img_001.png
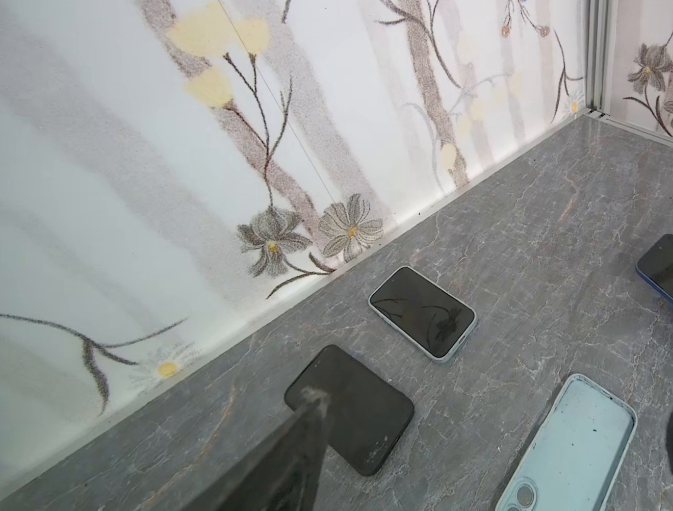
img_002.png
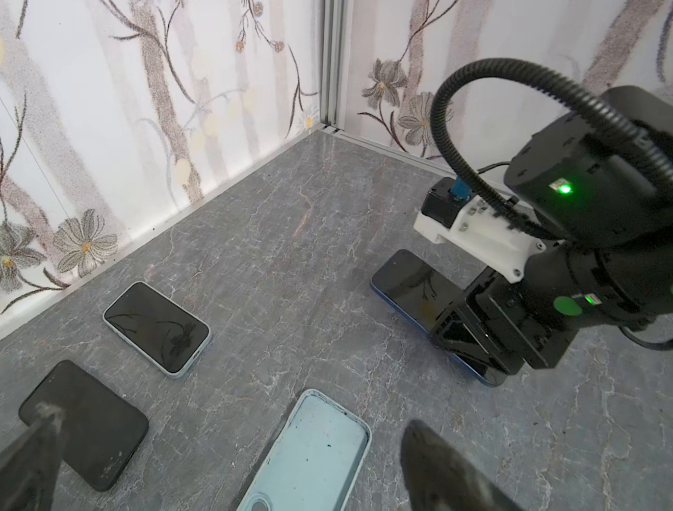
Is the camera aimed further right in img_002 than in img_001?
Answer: yes
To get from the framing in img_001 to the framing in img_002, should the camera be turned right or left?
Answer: right
